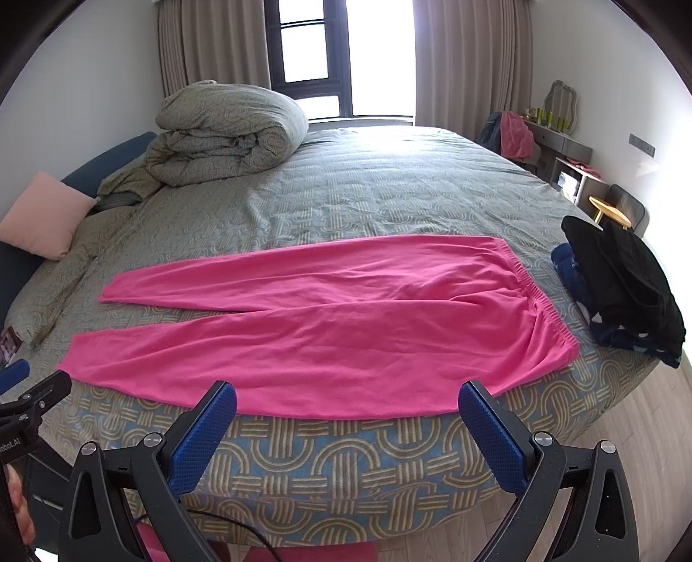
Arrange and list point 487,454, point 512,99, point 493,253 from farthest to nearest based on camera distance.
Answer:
1. point 512,99
2. point 493,253
3. point 487,454

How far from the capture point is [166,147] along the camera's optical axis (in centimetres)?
83.3

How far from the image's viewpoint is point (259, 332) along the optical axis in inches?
12.47

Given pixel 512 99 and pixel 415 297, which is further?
pixel 512 99

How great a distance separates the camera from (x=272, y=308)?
1.134ft

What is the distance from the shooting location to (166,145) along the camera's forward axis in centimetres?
82.4

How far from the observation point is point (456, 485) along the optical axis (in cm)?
17.6

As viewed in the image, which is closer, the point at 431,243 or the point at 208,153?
the point at 431,243

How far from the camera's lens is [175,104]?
709mm

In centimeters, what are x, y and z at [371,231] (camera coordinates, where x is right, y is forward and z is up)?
(4.7, 49.1, 9.2)

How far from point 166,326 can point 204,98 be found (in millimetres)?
870

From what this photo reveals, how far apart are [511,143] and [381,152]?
58.51 inches

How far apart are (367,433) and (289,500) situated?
9.8 cm

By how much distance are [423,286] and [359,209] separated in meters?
0.28

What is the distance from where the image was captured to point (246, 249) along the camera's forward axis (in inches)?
18.88

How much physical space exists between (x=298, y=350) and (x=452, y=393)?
0.567ft

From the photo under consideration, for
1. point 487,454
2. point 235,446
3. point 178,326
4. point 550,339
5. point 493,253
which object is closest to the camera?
point 487,454

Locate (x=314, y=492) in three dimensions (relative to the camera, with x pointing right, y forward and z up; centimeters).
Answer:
(-2.8, 17.9, -18.2)

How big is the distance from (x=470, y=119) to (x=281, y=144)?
1.95m

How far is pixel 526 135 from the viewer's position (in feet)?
5.03

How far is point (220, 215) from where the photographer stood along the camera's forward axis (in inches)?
24.39

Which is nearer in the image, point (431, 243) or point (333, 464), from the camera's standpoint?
point (333, 464)

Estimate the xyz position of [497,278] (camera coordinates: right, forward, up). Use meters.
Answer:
(0.224, 0.353, 0.007)
